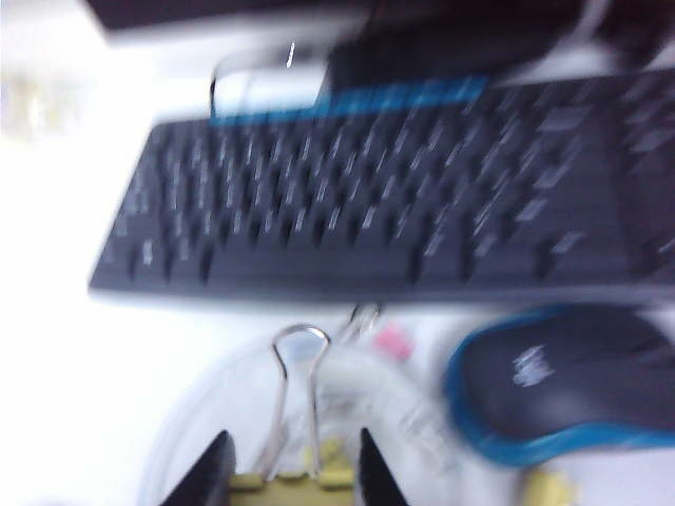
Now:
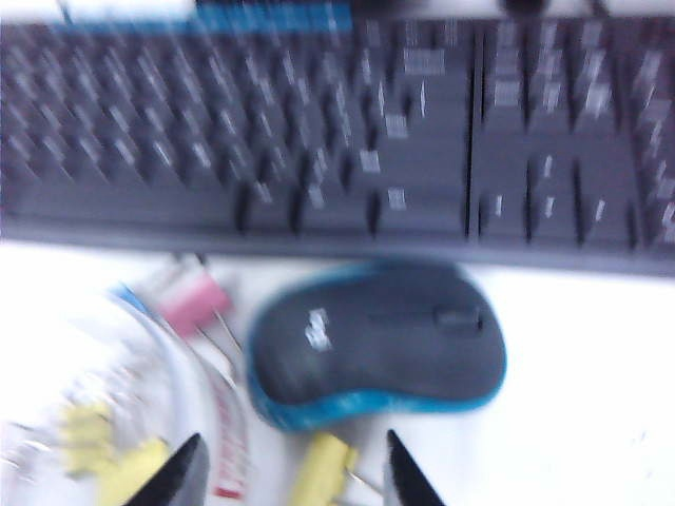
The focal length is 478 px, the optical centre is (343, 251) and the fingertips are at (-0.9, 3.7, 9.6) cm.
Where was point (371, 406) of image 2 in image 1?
[597, 440]
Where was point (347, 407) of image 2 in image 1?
[577, 441]
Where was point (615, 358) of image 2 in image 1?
out of view
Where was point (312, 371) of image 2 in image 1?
[541, 407]
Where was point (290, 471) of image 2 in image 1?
out of view
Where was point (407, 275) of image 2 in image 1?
[595, 314]
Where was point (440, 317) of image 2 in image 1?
[642, 353]
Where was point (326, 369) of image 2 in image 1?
[553, 404]
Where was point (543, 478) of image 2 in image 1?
out of view
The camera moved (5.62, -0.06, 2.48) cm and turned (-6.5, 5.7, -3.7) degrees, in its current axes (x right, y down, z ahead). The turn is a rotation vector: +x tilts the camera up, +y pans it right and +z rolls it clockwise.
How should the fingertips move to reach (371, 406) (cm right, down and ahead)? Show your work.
Match in image 1: (597, 440)
Lens distortion: small
Corrected for the turn = (597, 440) rotated by (6.5, -5.7, 3.7) degrees = (521, 386)
Shift in x = 521 − 371 = 150 px
Pixels from centre = 521 − 343 = 178 px
Depth = (focal length × move right − pixels from centre × move ahead) ÷ shift = (478 × 5.62 − 178 × 2.48) ÷ 150 = (2686.36 − 441.44) ÷ 150 = 2244.92 ÷ 150 = 15.0 cm
Right of the camera = (x − centre x) × depth ÷ focal length = (371 − 343) × 15.0 ÷ 478 = 0.9 cm
Down from the camera = (y − centre y) × depth ÷ focal length = (406 − 251) × 15.0 ÷ 478 = 4.9 cm
Offset = (right, down, depth) − fingertips = (0.9, 4.9, 15.0) − (-0.9, 3.7, 9.6) = (1.8, 1.2, 5.4) cm
Would the fingertips close on that exact spot? no
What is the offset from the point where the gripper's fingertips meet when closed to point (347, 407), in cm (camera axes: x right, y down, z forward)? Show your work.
Match in image 1: (577, 441)
Lens distortion: small
Corrected for the turn = (577, 441) rotated by (6.5, -5.7, 3.7) degrees = (503, 386)
Shift in x = 503 − 347 = 156 px
Pixels from centre = 503 − 343 = 160 px
Depth = (focal length × move right − pixels from centre × move ahead) ÷ shift = (478 × 5.62 − 160 × 2.48) ÷ 156 = (2686.36 − 396.8) ÷ 156 = 2289.56 ÷ 156 = 14.7 cm
Right of the camera = (x − centre x) × depth ÷ focal length = (347 − 343) × 14.7 ÷ 478 = 0.1 cm
Down from the camera = (y − centre y) × depth ÷ focal length = (407 − 251) × 14.7 ÷ 478 = 4.8 cm
Offset = (right, down, depth) − fingertips = (0.1, 4.8, 14.7) − (-0.9, 3.7, 9.6) = (1.0, 1.1, 5.1) cm
Would the fingertips close on that exact spot? no
